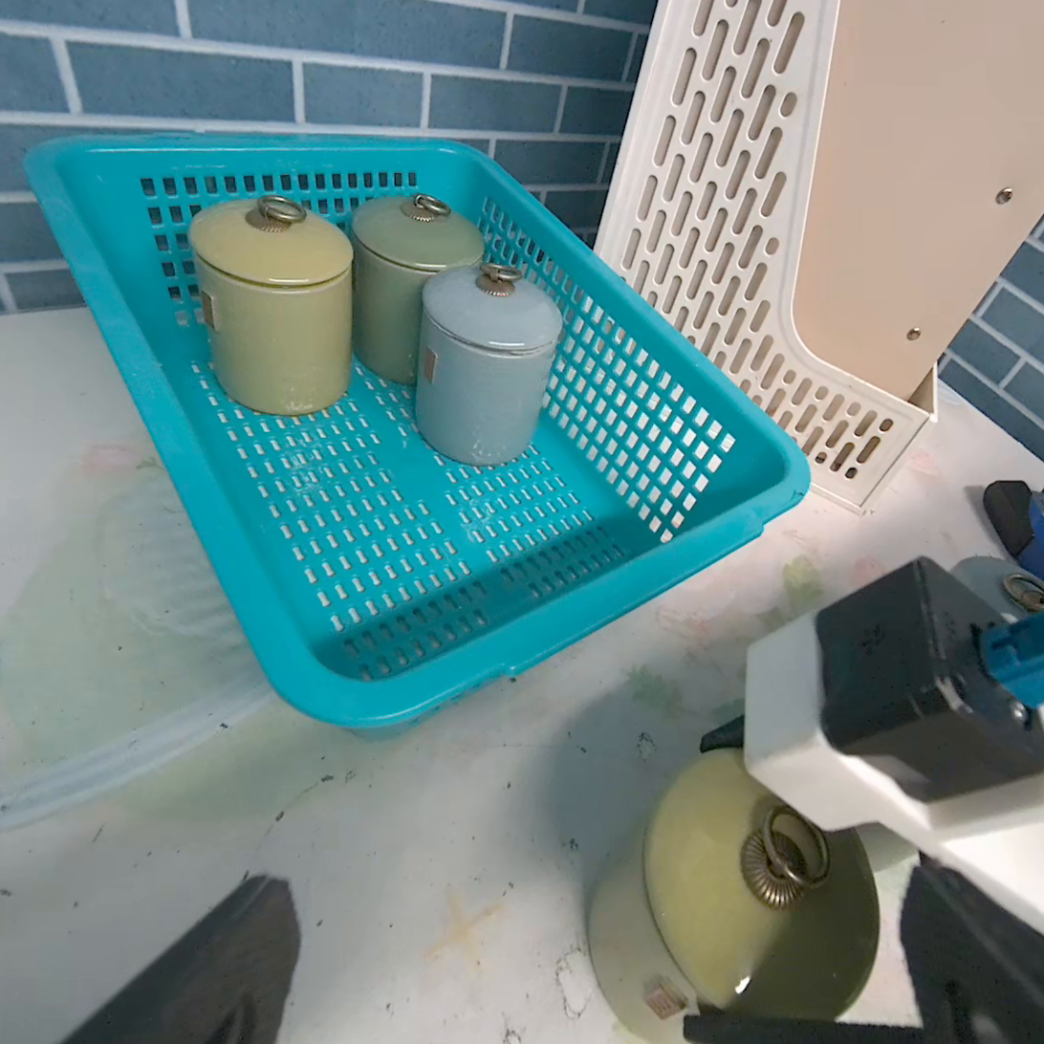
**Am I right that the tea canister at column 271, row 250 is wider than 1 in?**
yes

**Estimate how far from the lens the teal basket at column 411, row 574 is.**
34.6 cm

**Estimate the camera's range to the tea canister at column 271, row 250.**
33.3 cm

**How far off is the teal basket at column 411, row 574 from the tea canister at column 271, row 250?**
17.4 cm

